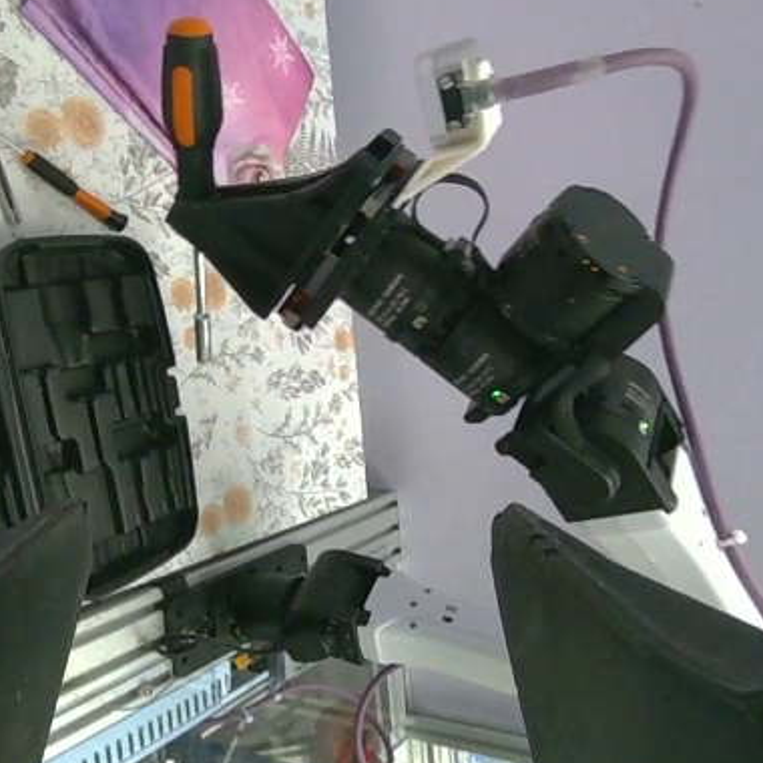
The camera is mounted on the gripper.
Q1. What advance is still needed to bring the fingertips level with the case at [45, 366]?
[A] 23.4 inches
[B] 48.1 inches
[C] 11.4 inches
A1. [C]

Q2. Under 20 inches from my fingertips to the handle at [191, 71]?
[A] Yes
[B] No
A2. [A]

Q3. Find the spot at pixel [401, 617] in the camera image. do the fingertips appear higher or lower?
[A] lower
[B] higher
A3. [B]

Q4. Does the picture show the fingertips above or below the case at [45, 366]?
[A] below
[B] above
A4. [A]

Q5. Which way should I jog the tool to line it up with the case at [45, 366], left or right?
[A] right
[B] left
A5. [B]

